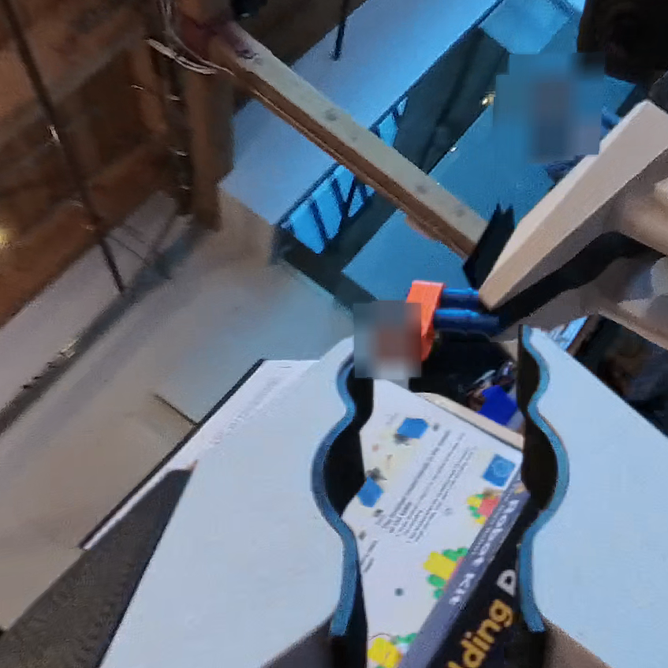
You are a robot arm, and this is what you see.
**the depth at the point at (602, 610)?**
64 millimeters

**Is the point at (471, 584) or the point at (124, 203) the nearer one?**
The point at (471, 584)

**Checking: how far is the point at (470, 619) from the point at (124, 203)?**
4654 millimeters

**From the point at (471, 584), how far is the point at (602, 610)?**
374 millimeters

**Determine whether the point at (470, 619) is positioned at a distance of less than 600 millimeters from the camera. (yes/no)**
Yes

